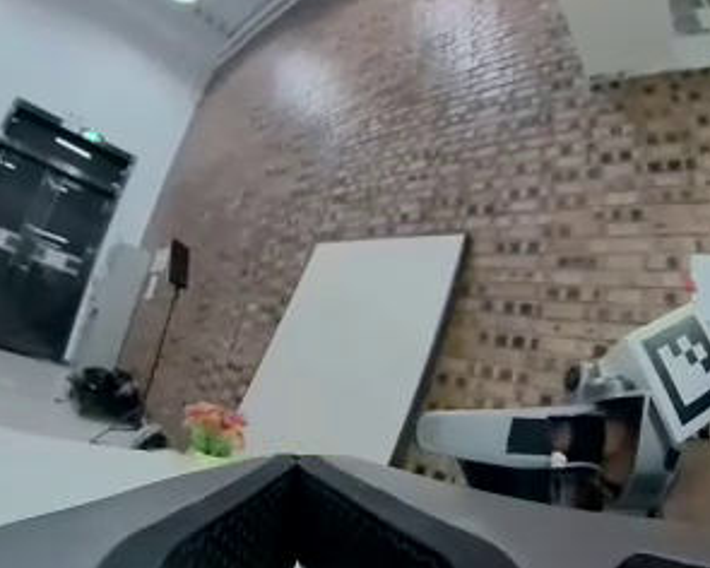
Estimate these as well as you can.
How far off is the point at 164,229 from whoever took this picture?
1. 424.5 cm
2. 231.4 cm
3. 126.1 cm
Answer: 1.
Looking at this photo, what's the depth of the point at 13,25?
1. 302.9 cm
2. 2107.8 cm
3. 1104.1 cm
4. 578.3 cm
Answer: 1.
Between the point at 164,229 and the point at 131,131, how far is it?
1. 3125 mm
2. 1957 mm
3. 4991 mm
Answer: 2.
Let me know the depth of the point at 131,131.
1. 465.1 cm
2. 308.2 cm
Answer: 1.
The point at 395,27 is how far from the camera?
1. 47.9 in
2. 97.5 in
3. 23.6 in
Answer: 2.
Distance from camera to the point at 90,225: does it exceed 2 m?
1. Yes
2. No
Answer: 1.
